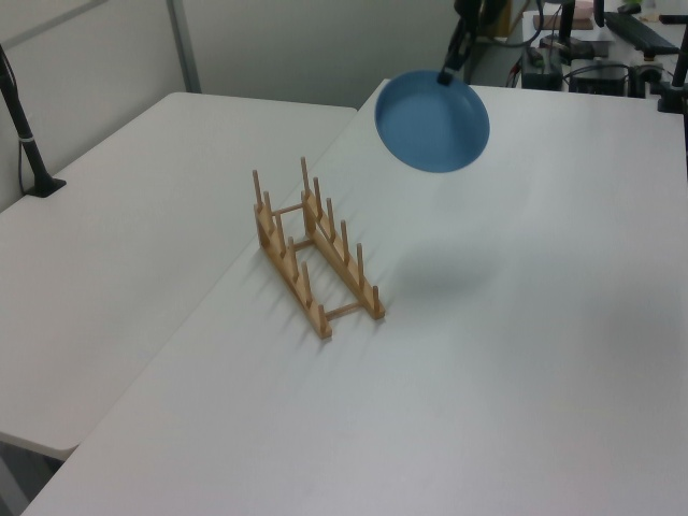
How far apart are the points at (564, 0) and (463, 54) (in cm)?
19.1
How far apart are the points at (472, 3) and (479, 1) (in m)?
0.01
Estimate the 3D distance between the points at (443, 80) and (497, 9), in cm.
15.4
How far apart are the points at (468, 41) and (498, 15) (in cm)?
5.8
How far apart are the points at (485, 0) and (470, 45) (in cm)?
8.2
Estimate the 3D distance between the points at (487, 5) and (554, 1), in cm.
13.4
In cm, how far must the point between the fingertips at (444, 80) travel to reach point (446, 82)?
1.5
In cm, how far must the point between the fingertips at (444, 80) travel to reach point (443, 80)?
1.7
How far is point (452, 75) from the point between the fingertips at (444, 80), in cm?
2.1
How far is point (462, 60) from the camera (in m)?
1.04
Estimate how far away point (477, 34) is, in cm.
104.5
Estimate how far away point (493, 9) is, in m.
1.00
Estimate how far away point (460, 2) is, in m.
1.01
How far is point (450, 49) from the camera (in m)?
1.07
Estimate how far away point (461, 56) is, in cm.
103.2
